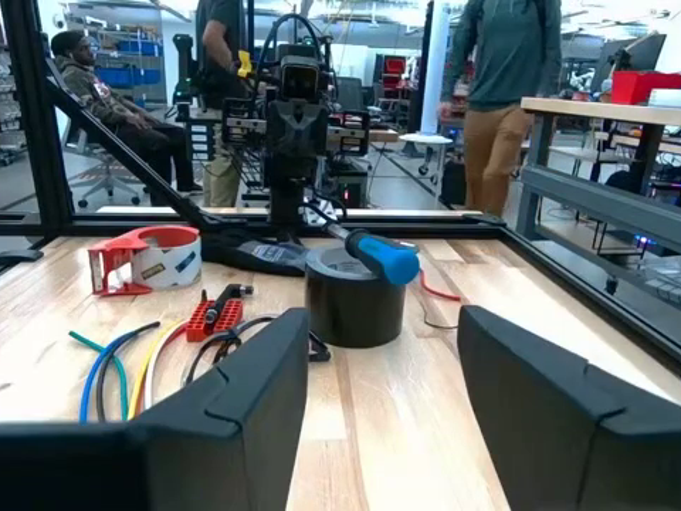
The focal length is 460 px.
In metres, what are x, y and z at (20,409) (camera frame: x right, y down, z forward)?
(-0.245, 0.118, 0.346)

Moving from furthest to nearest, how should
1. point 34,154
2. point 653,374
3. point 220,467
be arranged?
point 34,154, point 653,374, point 220,467

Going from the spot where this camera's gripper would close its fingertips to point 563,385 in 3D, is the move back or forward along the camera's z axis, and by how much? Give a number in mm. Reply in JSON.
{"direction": "back", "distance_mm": 42}

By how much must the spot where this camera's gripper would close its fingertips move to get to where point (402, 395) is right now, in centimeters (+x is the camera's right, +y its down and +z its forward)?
(4.2, 10.0, 27.6)

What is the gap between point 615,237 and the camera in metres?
1.83

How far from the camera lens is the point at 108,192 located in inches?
153.27

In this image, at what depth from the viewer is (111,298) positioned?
0.53m

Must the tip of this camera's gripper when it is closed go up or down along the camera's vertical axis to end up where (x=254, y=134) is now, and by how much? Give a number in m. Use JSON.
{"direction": "up", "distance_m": 0.170}

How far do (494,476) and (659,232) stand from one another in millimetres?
1454

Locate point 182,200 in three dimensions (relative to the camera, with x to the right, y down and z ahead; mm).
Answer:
(-252, -87, 725)

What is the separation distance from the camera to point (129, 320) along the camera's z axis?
0.48 meters

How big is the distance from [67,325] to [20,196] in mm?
3600

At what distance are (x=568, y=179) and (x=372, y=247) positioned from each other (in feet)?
5.71

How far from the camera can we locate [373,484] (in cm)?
29.6

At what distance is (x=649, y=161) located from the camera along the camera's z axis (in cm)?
209.3

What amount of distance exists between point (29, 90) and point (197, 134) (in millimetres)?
1777

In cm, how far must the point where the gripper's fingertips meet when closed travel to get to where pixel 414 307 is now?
44.1

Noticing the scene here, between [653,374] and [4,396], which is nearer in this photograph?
[4,396]

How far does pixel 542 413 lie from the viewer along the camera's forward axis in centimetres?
7.0

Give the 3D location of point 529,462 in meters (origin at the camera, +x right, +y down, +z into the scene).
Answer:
(0.031, 0.034, 0.075)

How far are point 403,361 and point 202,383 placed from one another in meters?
0.38

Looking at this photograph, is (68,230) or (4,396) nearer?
(4,396)

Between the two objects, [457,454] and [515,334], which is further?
[457,454]

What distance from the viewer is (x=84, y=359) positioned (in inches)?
16.18

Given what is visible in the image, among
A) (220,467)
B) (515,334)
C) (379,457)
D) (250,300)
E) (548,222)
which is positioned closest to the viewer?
(220,467)

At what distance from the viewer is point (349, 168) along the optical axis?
2877 mm

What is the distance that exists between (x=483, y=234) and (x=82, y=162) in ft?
13.59
